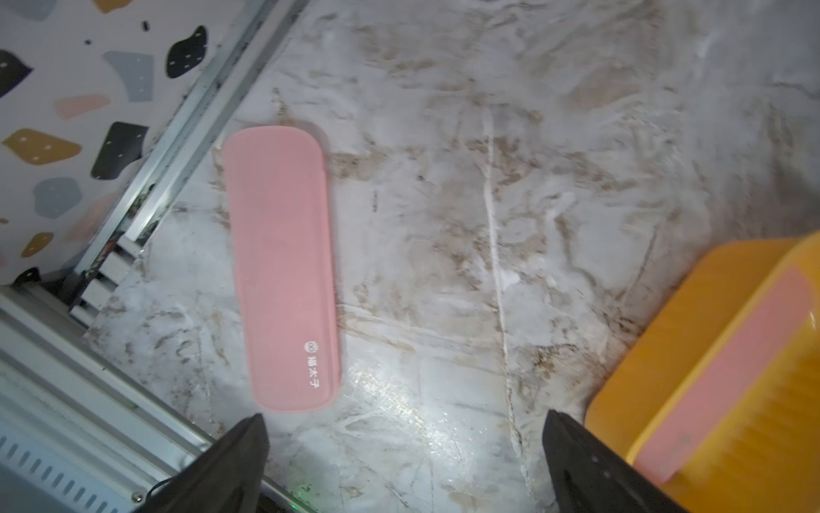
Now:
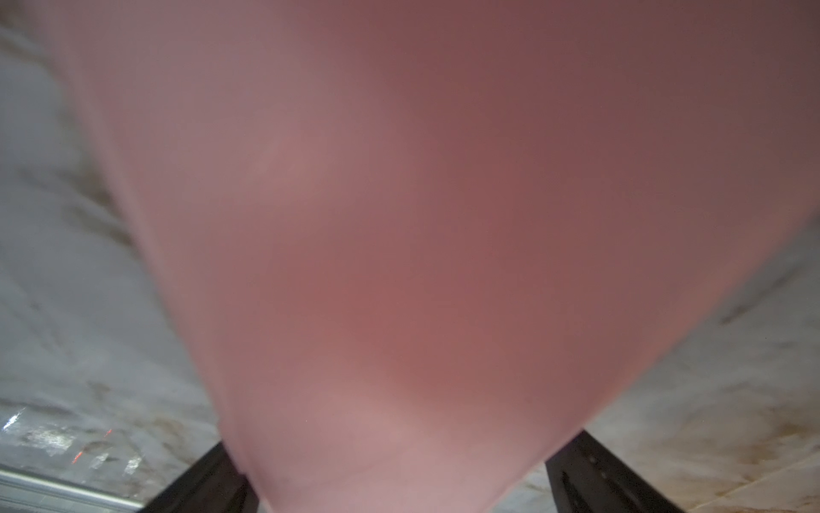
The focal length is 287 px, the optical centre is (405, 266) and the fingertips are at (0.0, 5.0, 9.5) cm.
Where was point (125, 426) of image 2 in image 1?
[200, 322]
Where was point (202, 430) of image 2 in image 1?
[229, 318]
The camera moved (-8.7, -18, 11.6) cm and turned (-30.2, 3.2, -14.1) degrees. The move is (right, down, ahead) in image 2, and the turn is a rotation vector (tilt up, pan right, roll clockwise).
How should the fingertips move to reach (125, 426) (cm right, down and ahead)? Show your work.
In image 1: (200, 322)
Lens distortion: small
With the camera's turn undone = (200, 322) rotated by (30.2, -3.2, 14.1) degrees = (166, 103)
Shift in y = 103 - 426 = -323 px
Pixels from centre = 103 - 266 = -163 px
Depth = (focal length * move down - pixels from centre * move ahead) / shift = (287 * (-18) - (-163) * 11.6) / (-323) = (-5166 - (-1890.8)) / (-323) = -3275.2 / (-323) = 10.1 cm
Right of the camera ~ -9.9 cm
Down from the camera ~ 5.2 cm
Offset = (right, down, depth) - fingertips = (-9.9, 5.2, 10.1) - (0.0, 5.0, 9.5) = (-9.9, 0.2, 0.6) cm
If I closed now, would that point be between the fingertips? no
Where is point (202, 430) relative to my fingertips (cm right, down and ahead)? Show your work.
In image 1: (229, 318)
Lens distortion: small
With the camera's turn undone = (229, 318) rotated by (30.2, -3.2, 14.1) degrees = (200, 108)
Shift in y = 108 - 430 = -322 px
Pixels from centre = 108 - 266 = -158 px
Depth = (focal length * move down - pixels from centre * move ahead) / shift = (287 * (-18) - (-158) * 11.6) / (-322) = (-5166 - (-1832.8)) / (-322) = -3333.2 / (-322) = 10.4 cm
Right of the camera ~ -7.4 cm
Down from the camera ~ 5.5 cm
Offset = (right, down, depth) - fingertips = (-7.4, 5.5, 10.4) - (0.0, 5.0, 9.5) = (-7.4, 0.5, 0.9) cm
If I closed now, would that point be between the fingertips? no
